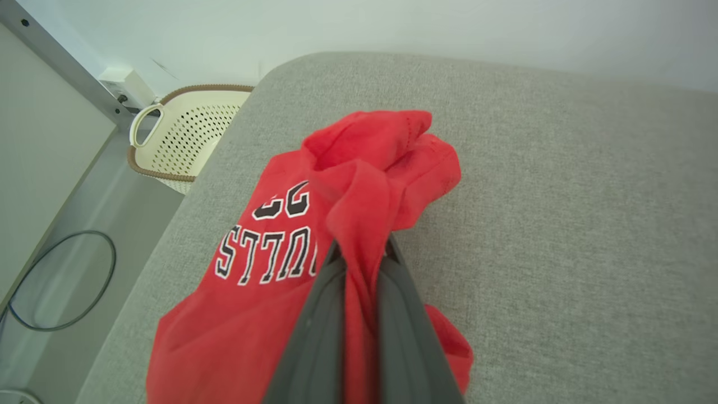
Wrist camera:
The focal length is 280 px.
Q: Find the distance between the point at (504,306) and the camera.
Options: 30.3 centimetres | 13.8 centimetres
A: 13.8 centimetres
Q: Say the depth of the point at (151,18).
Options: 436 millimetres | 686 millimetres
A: 436 millimetres
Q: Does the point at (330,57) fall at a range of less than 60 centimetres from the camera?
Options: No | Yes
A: Yes
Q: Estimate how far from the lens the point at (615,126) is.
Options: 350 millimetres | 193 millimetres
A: 193 millimetres
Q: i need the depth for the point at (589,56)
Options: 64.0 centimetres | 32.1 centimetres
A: 32.1 centimetres
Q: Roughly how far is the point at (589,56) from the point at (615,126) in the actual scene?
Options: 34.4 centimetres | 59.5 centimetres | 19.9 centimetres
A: 19.9 centimetres
